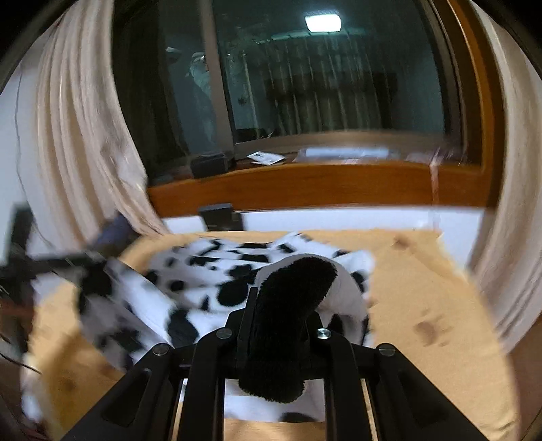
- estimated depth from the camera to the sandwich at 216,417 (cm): No sandwich in view.
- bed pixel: 423,299
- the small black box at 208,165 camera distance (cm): 48.8
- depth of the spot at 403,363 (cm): 5.4
